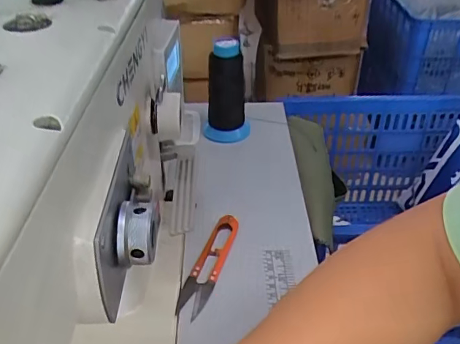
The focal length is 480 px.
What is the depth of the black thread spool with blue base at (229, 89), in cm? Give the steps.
Edge pixels: (226, 37), (226, 143)
Actual size ≈ 13.0 cm
Apparent size = 143 − 37 = 106 px
Distance from the camera = focal length × actual size / apparent size = 480 × 13.0 / 106 = 58.9 cm
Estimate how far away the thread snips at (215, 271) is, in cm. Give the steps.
Edge pixels: (230, 215), (177, 315)
Actual size ≈ 10.3 cm
Apparent size = √((230 − 177)² + (315 − 215)²) = 113 px
Distance from the camera = focal length × actual size / apparent size = 480 × 10.3 / 113 = 43.8 cm
